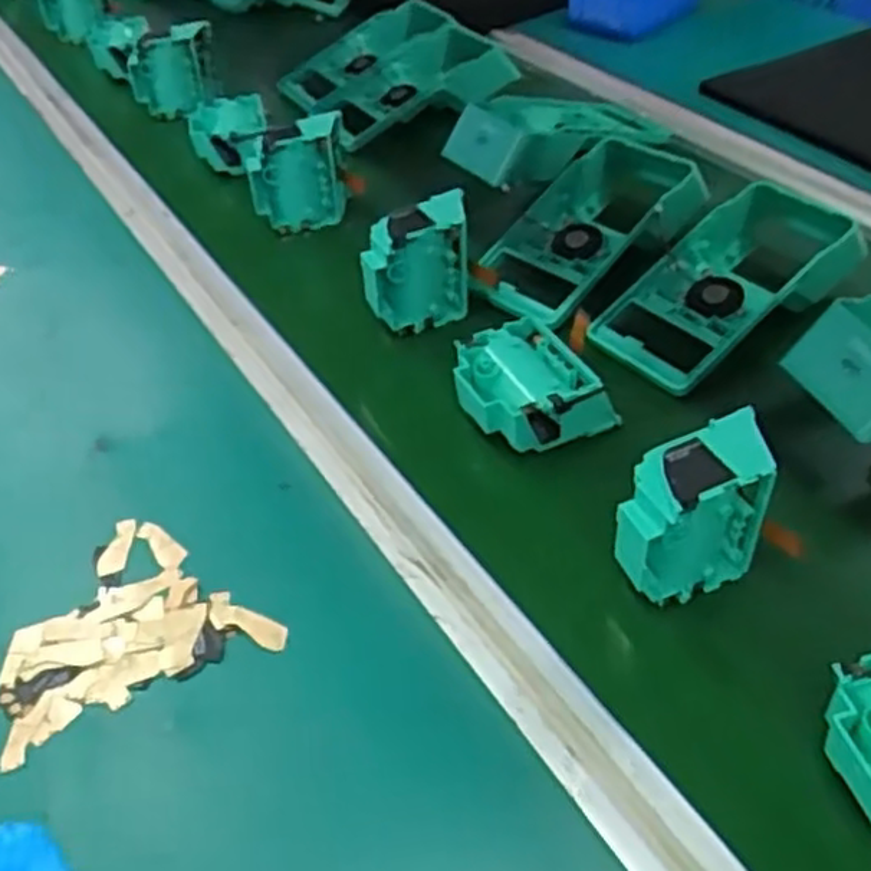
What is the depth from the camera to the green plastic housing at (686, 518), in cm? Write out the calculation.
Opposite edges: (712, 419), (712, 591)
Actual size across the view ~ 8.0 cm
Apparent size = 591 - 419 = 172 px
Focal length ~ 910 px
Distance = focal length * actual size / apparent size = 910 * 8.0 / 172 = 42.3 cm
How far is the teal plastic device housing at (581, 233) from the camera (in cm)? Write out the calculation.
Opposite edges: (490, 302), (678, 156)
Actual size across the view ~ 17.0 cm
Apparent size = sqrt((678 - 490)**2 + (302 - 156)**2) = 238 px
Distance = focal length * actual size / apparent size = 910 * 17.0 / 238 = 65.0 cm
